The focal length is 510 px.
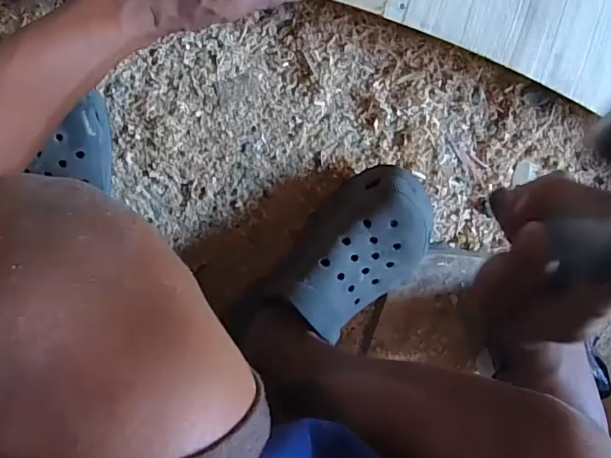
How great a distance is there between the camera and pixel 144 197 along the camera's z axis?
50.8 cm

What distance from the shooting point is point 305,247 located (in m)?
0.55

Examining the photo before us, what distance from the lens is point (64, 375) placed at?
9.5cm

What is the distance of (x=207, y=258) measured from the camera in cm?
55.6

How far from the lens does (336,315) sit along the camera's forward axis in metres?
0.50

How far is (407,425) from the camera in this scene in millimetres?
274

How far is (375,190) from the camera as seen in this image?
501 mm

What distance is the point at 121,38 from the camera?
11.73 inches

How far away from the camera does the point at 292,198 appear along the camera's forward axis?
1.760 feet
